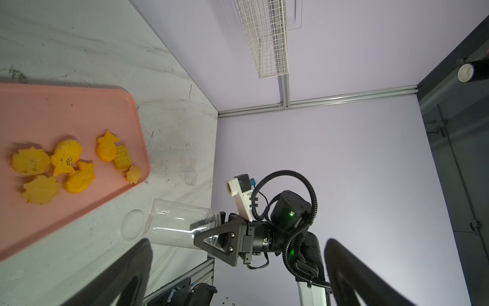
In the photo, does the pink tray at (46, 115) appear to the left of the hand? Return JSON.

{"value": true}

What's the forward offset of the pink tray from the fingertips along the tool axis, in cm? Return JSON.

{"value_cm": 22.1}

